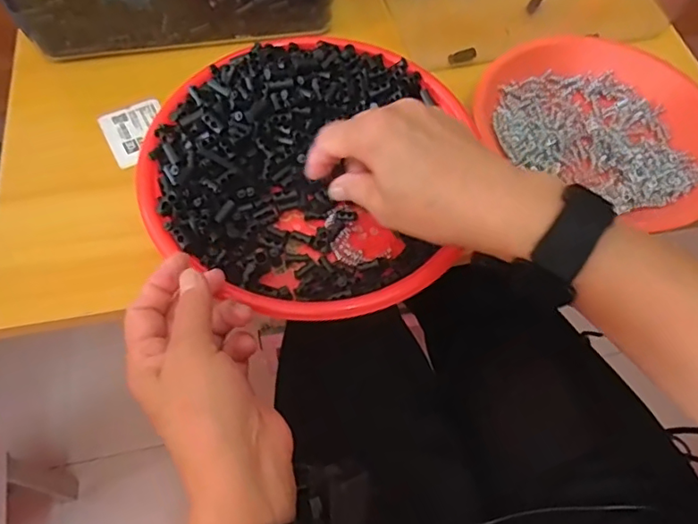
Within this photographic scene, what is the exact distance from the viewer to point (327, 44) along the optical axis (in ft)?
1.474

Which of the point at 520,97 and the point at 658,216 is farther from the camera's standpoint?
the point at 520,97

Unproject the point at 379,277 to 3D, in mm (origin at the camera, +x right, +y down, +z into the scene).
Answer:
(20, 10, 372)

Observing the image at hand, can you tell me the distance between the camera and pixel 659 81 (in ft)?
1.538

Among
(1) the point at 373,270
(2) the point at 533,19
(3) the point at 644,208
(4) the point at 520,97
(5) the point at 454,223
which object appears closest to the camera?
(5) the point at 454,223

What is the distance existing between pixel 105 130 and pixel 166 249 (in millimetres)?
147

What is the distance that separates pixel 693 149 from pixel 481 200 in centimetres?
27.2

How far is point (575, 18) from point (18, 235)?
0.517 meters

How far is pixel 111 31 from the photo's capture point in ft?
1.542

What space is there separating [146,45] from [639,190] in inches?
16.60

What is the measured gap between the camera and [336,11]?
0.526m

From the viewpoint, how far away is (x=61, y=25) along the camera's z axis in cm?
45.3

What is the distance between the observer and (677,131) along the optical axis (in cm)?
45.8

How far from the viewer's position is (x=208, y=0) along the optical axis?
0.458 metres

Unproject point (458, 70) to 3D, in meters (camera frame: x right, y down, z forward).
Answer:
(0.096, -0.168, 0.493)

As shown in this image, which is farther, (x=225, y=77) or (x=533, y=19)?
(x=533, y=19)

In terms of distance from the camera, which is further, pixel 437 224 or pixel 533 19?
pixel 533 19

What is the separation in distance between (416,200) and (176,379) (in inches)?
5.89

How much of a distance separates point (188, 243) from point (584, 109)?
1.108 feet

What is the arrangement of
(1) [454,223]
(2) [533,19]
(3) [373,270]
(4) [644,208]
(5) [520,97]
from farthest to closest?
1. (2) [533,19]
2. (5) [520,97]
3. (4) [644,208]
4. (3) [373,270]
5. (1) [454,223]

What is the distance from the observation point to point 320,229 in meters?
0.393

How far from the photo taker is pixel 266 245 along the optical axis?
38.6cm

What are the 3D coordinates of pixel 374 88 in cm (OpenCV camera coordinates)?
(2.0, -13.5, 43.8)
